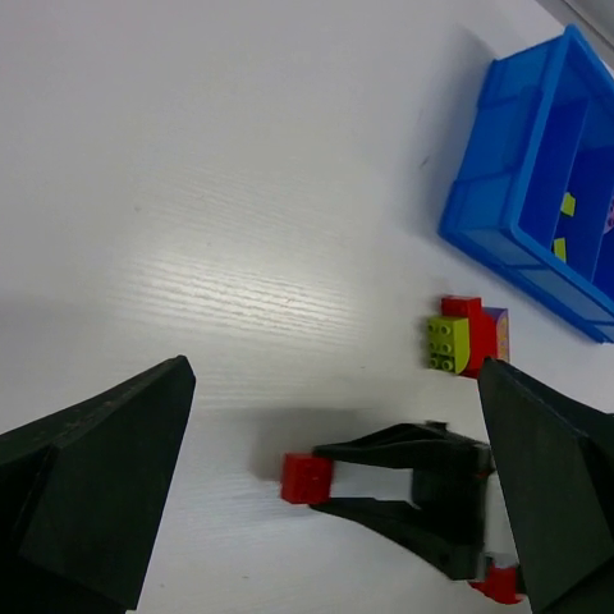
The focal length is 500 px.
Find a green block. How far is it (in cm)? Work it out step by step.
Location: (449, 351)
Edges: (448, 317), (448, 371)
Size in the image = 371 − 317 = 54 px
Actual size ≈ 4.9 cm
Distance = focal length × actual size / size in the image = 500 × 4.9 / 54 = 45.4 cm
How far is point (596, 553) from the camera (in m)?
0.079
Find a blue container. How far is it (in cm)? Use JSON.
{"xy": [558, 131], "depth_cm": 49.3}
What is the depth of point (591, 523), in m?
0.080
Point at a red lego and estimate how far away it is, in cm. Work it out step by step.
Location: (307, 473)
Edges: (282, 477), (331, 480)
Size in the image = √((331 − 282)² + (480 − 477)²) = 49 px
Actual size ≈ 3.5 cm
Distance = focal length × actual size / size in the image = 500 × 3.5 / 49 = 35.7 cm
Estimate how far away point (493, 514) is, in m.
0.294
